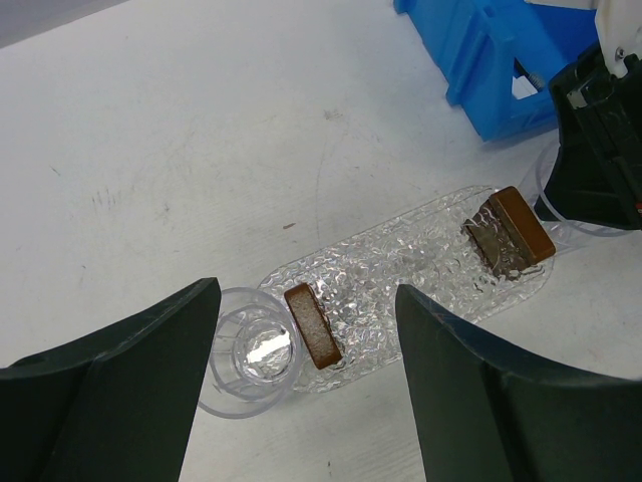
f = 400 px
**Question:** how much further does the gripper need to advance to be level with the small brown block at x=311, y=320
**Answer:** approx. 5.0 cm

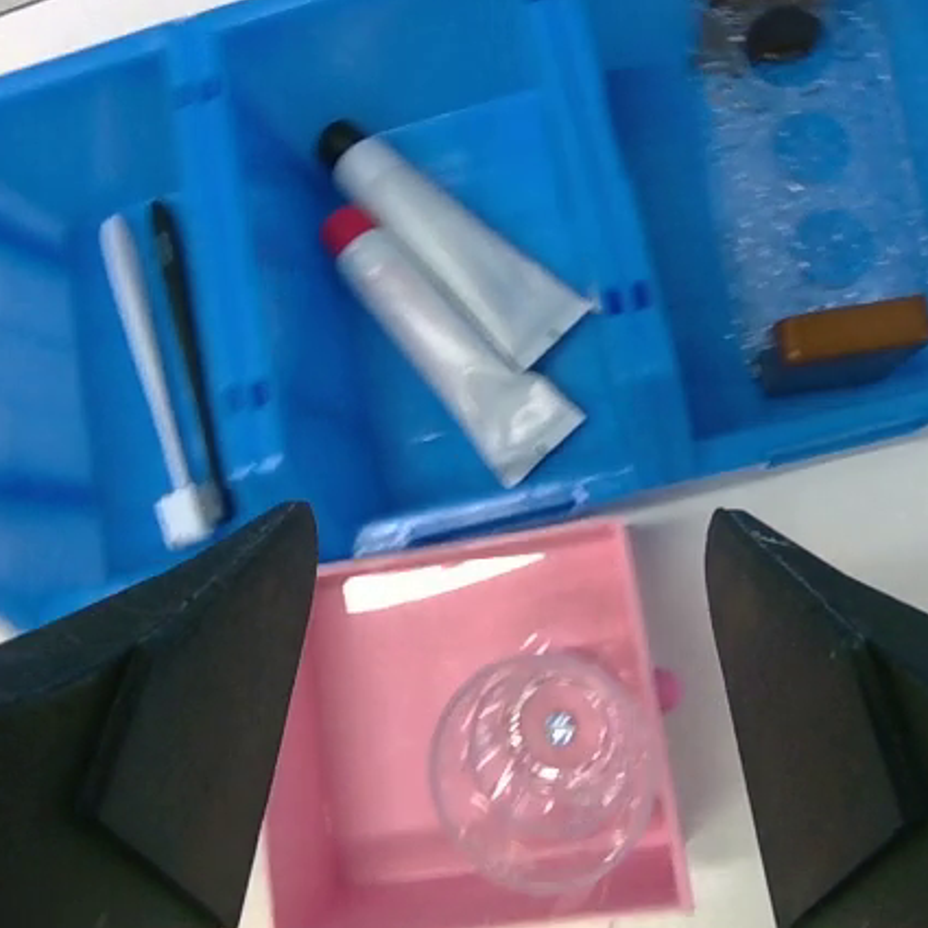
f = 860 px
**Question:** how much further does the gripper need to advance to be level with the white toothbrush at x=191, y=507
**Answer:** approx. 15.8 cm

